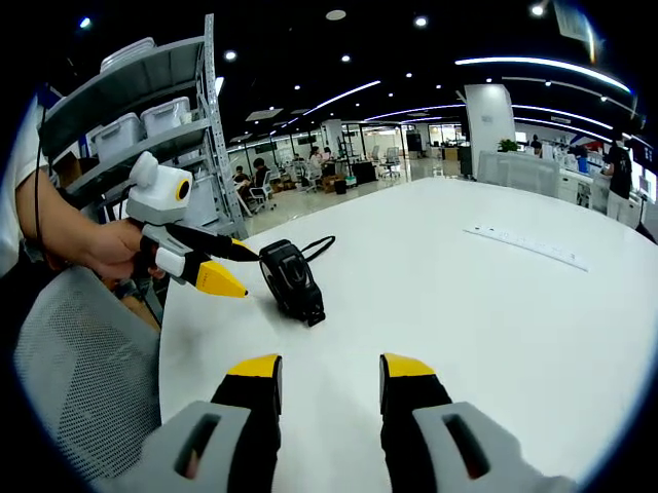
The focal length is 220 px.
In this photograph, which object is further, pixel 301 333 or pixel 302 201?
pixel 302 201

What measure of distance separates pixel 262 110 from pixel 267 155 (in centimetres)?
128.9

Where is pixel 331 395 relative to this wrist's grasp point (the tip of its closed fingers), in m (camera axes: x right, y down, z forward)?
(-0.005, 0.059, 0.032)

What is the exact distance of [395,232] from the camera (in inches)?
17.36

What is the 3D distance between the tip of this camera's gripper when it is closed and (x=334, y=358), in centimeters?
8.0

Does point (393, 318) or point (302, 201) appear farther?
point (302, 201)

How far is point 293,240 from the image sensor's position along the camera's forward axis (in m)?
0.496

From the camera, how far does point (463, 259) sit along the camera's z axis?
302 millimetres

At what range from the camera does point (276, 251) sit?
248 millimetres

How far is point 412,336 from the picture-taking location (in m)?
0.200

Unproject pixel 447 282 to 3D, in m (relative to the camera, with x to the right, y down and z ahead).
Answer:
(0.155, 0.039, 0.262)

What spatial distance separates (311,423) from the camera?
0.134 metres

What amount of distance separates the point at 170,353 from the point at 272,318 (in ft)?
0.539

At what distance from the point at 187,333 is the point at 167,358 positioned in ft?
0.181

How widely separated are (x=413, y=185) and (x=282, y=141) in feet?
17.923

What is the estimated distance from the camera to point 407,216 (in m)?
0.519

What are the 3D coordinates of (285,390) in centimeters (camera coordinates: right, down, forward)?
(-4.3, 12.5, 16.7)

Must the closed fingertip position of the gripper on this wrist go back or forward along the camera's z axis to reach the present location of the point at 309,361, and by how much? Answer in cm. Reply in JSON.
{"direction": "forward", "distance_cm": 7.1}

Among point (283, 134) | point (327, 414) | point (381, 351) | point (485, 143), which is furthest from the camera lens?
point (283, 134)

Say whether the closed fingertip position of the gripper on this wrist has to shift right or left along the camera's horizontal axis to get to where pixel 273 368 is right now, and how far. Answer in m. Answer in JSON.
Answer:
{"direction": "left", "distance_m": 0.031}

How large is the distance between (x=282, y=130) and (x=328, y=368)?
6219 millimetres

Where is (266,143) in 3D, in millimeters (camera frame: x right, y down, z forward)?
(-1772, -2986, 5106)

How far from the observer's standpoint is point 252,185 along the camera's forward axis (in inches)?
168.89

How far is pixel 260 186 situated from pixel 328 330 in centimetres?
436.5

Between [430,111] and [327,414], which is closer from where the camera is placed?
[327,414]

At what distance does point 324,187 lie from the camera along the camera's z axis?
4567 mm

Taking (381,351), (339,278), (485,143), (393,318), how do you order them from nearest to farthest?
(381,351) → (393,318) → (339,278) → (485,143)
